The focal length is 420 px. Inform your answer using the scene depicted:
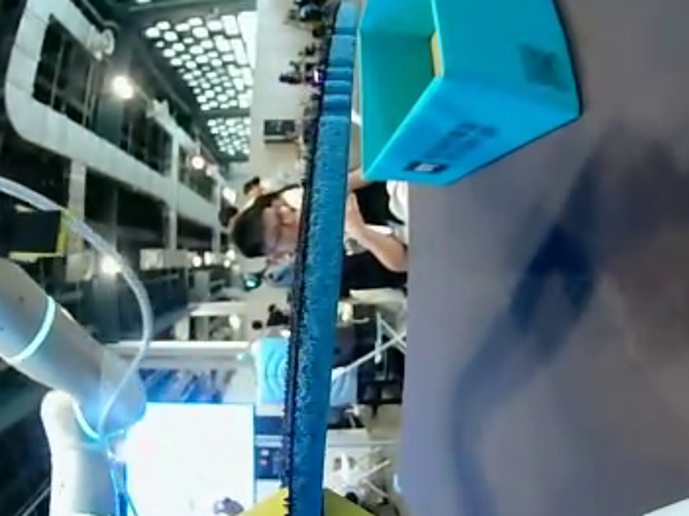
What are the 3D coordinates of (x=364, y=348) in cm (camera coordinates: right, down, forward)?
(13.7, 60.9, 275.8)

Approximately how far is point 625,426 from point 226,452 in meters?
1.82

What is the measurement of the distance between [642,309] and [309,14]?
7862 millimetres

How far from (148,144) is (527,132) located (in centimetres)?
852.4

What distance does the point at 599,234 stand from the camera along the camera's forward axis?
12.23 inches

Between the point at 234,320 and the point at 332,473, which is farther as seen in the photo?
the point at 234,320

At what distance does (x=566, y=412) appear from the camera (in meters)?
0.33

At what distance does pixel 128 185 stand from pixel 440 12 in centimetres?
781.7

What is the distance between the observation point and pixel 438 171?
58.4 cm

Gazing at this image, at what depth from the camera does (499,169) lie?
496 mm

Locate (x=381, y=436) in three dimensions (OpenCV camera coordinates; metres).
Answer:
(0.402, 1.783, 3.881)

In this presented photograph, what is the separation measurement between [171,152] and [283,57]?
296.4cm

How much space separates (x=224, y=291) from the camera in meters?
7.45

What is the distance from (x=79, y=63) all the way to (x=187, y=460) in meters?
6.82

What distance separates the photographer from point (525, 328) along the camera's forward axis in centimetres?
42.9

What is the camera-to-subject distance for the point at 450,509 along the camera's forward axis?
1.839 ft

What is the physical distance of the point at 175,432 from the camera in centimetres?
171.5

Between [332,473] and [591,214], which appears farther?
[332,473]

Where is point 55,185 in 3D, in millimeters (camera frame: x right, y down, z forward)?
(-4463, -1385, 5344)

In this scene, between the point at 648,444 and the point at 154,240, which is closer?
the point at 648,444

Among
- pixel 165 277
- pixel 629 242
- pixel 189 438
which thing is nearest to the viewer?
pixel 629 242

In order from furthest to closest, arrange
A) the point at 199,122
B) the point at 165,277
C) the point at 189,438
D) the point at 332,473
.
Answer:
the point at 199,122 > the point at 165,277 > the point at 332,473 > the point at 189,438

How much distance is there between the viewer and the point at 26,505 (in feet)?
12.13
